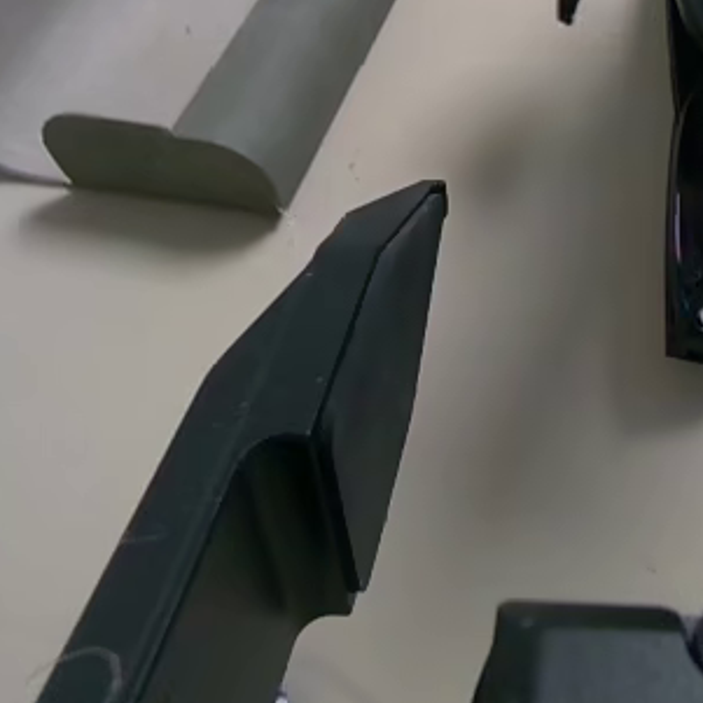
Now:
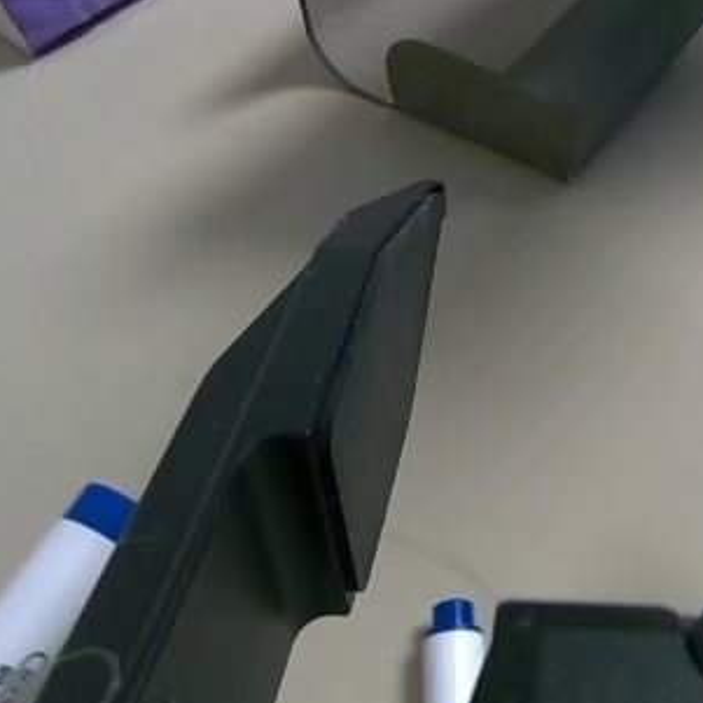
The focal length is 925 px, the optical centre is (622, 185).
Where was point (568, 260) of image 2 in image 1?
hidden
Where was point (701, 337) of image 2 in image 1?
[446, 334]
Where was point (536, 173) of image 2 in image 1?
[245, 216]
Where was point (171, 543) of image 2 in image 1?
on the gripper
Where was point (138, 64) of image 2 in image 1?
out of view
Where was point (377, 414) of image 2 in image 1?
on the gripper
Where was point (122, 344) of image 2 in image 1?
out of view
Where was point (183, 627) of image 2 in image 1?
on the gripper
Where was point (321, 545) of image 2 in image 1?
on the gripper
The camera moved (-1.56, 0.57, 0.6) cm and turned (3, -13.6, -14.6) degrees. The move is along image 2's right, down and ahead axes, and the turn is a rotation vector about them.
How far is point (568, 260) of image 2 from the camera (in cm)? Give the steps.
In image 1: hidden, so can't triangulate
Depth ~ 21.0 cm
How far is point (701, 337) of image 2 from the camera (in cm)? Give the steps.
In image 1: (446, 334)
Lens distortion: small
With the camera's turn undone = (446, 334) rotated by (-3, 13.6, 14.6) degrees = (627, 359)
Parallax in x = 627 - 701 = -74 px
Pixels from centre = 627 - 622 = 5 px
Depth = (focal length * move right - pixels from centre * move ahead) / parallax = (925 * (-1.56) - 5 * 0.6) / (-74) = (-1443 - 3) / (-74) = -1446 / (-74) = 19.5 cm
